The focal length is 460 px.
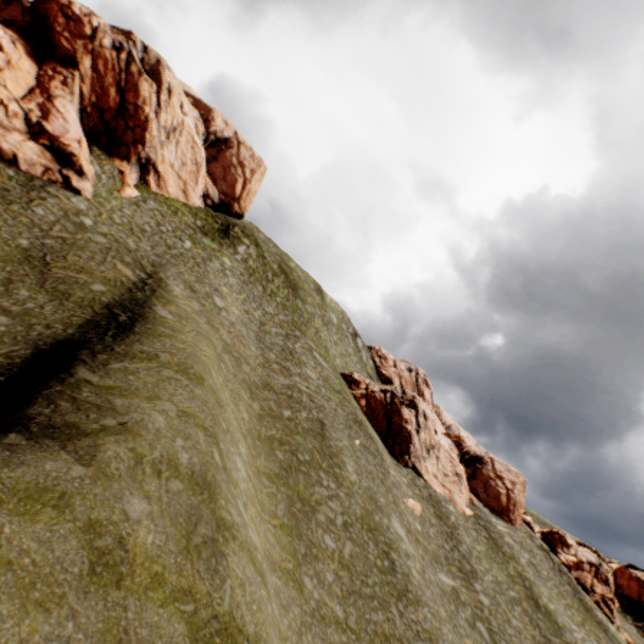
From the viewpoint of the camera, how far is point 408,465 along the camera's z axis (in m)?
41.7

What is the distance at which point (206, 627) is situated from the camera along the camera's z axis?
11.7 meters

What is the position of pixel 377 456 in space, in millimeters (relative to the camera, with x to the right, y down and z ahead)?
(4633, 11146, 36717)

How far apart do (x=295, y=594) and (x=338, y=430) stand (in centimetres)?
1718

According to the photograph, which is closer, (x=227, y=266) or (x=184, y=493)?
(x=184, y=493)

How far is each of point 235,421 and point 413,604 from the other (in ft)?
44.9

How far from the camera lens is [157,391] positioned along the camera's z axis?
59.7ft

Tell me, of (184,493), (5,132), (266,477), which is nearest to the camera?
(184,493)

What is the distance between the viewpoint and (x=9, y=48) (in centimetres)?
3729

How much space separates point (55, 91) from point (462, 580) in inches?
1861

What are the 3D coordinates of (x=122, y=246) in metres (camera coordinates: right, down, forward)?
(-13.58, -5.02, 33.97)

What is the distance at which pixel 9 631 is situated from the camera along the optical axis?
8.69 metres

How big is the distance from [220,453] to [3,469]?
25.2 ft

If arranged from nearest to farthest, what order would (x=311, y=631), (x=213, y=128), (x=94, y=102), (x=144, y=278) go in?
(x=311, y=631), (x=144, y=278), (x=94, y=102), (x=213, y=128)

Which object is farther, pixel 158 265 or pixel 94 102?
pixel 94 102

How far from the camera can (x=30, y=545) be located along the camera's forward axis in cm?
997

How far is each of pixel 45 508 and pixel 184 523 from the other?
381 cm

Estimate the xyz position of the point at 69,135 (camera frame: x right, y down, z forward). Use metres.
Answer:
(-18.26, -13.41, 37.18)

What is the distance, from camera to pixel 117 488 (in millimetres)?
12586

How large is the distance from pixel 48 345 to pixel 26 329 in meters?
1.55

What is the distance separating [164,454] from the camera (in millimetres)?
14868

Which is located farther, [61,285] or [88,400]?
[61,285]

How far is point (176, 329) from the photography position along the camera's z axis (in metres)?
25.2
